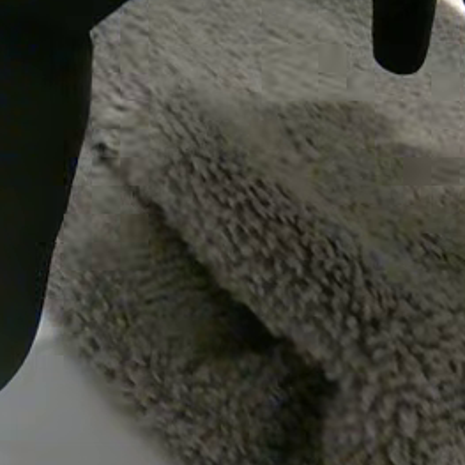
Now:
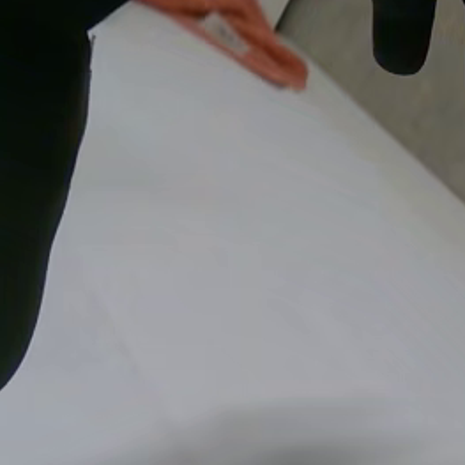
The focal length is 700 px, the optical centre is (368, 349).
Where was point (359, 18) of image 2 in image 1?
out of view
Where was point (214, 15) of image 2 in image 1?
out of view
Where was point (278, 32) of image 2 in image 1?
out of view
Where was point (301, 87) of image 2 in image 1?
out of view
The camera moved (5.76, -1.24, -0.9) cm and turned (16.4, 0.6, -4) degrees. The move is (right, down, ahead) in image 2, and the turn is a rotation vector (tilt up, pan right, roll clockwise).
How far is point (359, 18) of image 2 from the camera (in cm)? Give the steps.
Match in image 1: out of view, so can't triangulate
Depth by eye ≈ 89.4 cm
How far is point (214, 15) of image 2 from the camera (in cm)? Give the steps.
Match in image 1: out of view, so can't triangulate
Depth by eye ≈ 67.8 cm
